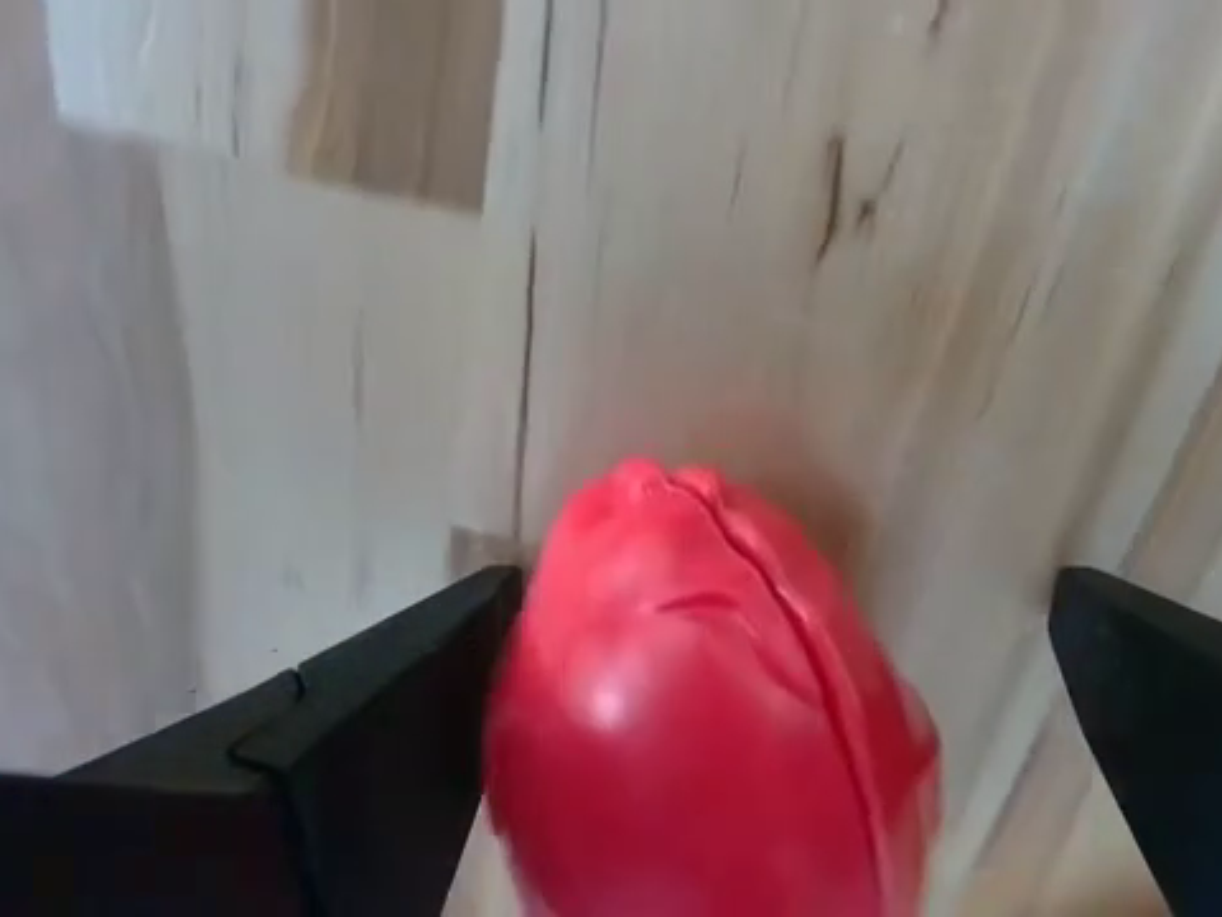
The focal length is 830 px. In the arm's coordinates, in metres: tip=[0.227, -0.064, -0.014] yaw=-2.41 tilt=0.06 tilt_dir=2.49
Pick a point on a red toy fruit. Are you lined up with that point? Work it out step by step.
Red toy fruit: at (706, 694)
Going straight down, the gripper lands at: (808, 610)
Error right in the picture: about -0.013 m
Error up in the picture: about 0.011 m (measured parallel to the ground, though from here the point appears below the landing spot)
Picture right, in the arm's axes = (cos(yaw), sin(yaw)) = (cos(-2.41), sin(-2.41)) = (-0.744, -0.668)
Picture up, in the arm's axes = (-sin(yaw), cos(yaw)) = (0.668, -0.744)
Move = error right * picture right + error up * picture up = -0.013 * (-0.744, -0.668) + 0.011 * (0.668, -0.744) = (0.017, 0.001) m
Goal = tip + move = (0.227, -0.064) + (0.017, 0.001) = (0.244, -0.063) m
Distance to move = sqrt(0.017^2 + 0.001^2) = 0.017 m
Lined up (within 0.02 m)? 0.017 < 0.02, so yes
